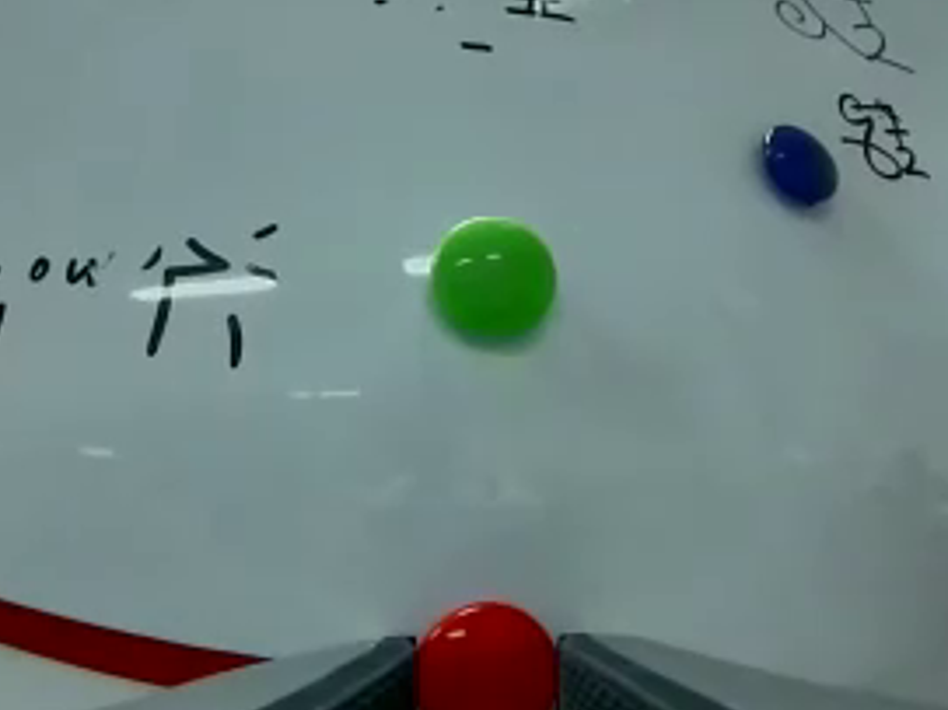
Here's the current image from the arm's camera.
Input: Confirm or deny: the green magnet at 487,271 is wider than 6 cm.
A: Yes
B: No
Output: B
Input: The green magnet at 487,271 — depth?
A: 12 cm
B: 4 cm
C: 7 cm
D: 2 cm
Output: A
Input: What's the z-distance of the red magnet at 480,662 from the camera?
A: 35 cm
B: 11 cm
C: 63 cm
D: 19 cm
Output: B
